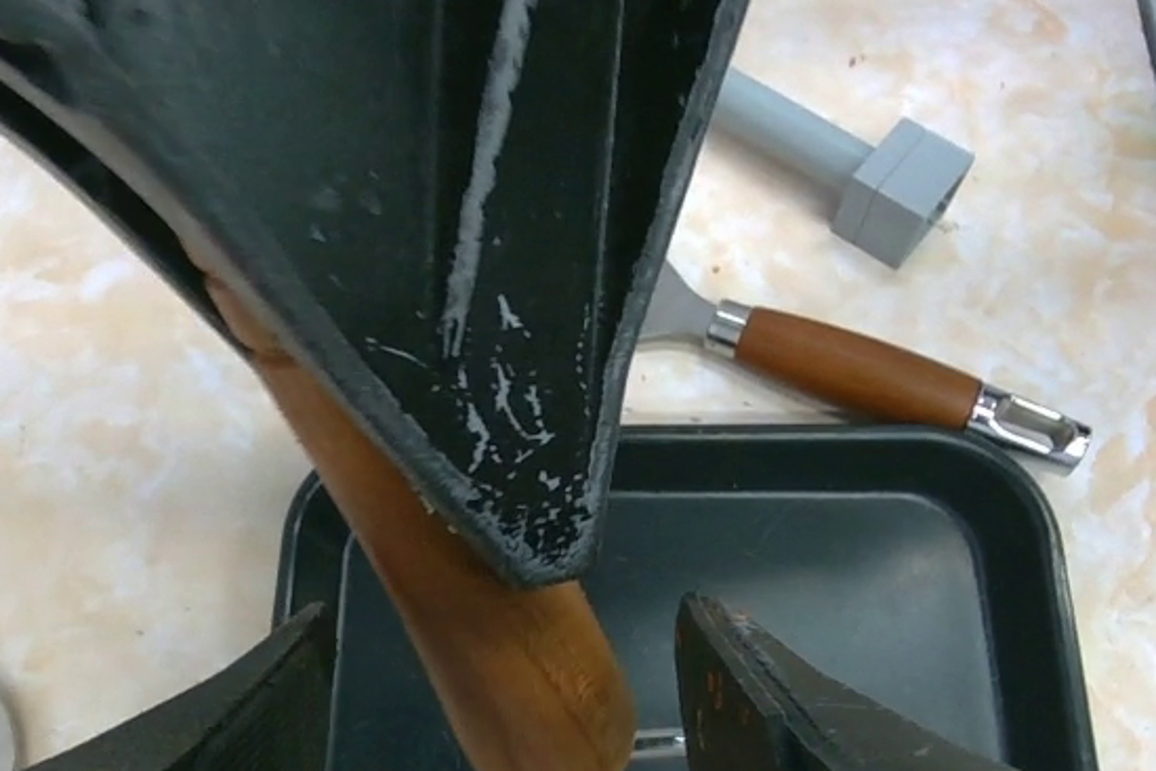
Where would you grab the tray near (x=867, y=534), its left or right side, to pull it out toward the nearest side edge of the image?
Right.
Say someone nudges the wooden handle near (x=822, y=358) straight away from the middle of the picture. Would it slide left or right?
Right.
